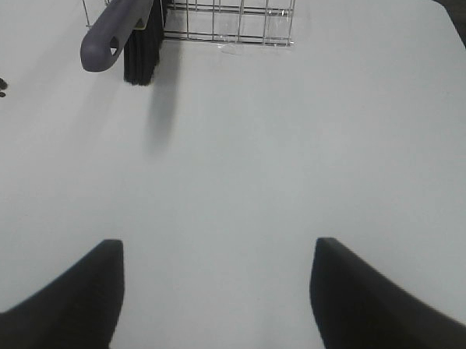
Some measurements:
Query: Would the jaws have to travel up or down in the wrist-cam image to be aimed directly at the brush at pixel (128, 26)?
Result: The answer is up.
Query: how much do we shift the wrist sideways to center the fingers on the brush at pixel (128, 26)
Result: Roughly 8.0 centimetres to the left.
